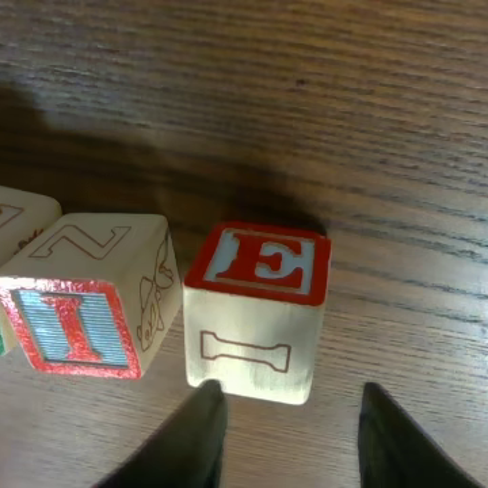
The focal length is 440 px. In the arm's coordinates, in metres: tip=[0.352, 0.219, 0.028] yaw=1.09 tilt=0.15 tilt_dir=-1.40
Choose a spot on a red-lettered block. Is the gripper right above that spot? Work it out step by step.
Red-lettered block: at (258, 277)
Going straight down, the gripper lands at: (291, 383)
Error right in the picture ≈ -0.008 m
Error up in the picture ≈ 0.023 m
Picture right, in the arm's axes = (cos(yaw), sin(yaw)) = (cos(1.09), sin(1.09)) = (0.462, 0.887)
Picture up, in the arm's axes = (-sin(yaw), cos(yaw)) = (-0.887, 0.462)
Move = error right × picture right + error up × picture up = -0.008 × (0.462, 0.887) + 0.023 × (-0.887, 0.462) = (-0.024, 0.004) m
New position = tip + move = (0.352, 0.219) + (-0.024, 0.004) = (0.328, 0.223) m
Distance to move = √((-0.024)² + 0.004²) = 0.024 m
Lined up (within 0.02 m)? 0.024 ≥ 0.02, so no
